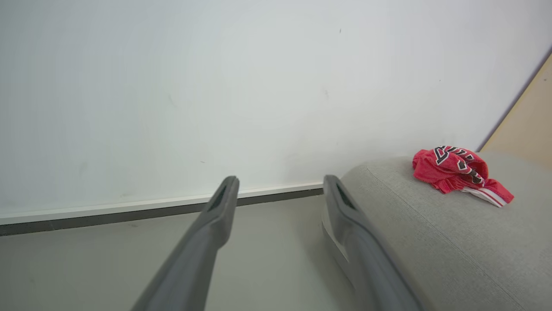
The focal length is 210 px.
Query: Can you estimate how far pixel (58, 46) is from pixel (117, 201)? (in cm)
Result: roughly 39.2 cm
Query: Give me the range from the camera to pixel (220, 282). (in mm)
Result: roughly 535 mm
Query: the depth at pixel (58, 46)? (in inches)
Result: roughly 14.0 in
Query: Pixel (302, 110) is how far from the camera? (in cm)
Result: roughly 65.0 cm
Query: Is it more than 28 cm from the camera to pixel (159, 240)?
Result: yep
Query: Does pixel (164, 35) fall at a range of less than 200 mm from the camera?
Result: nope
